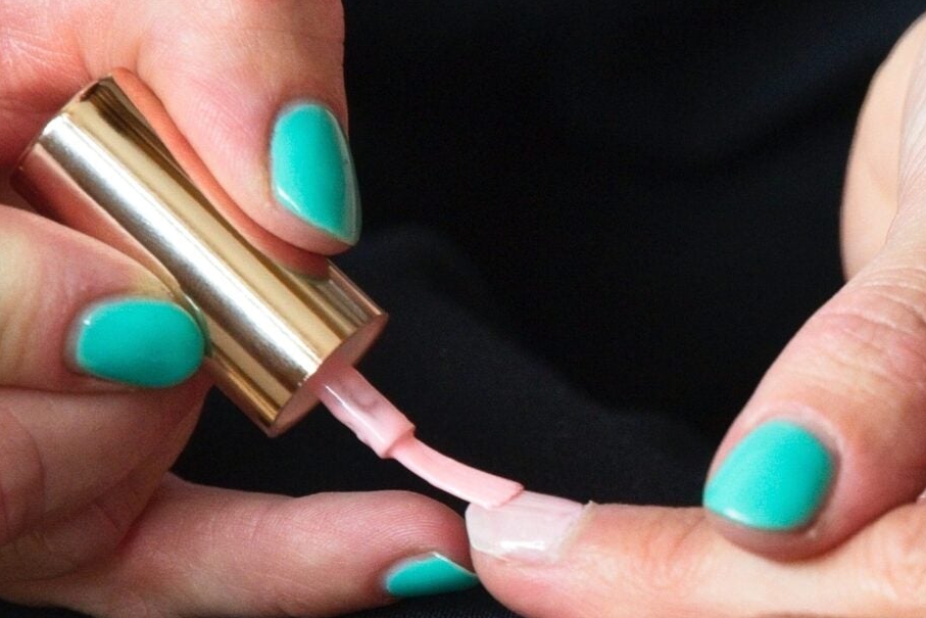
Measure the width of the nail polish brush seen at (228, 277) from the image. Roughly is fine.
approx. 11 mm
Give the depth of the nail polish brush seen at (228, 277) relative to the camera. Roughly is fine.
approx. 278 mm
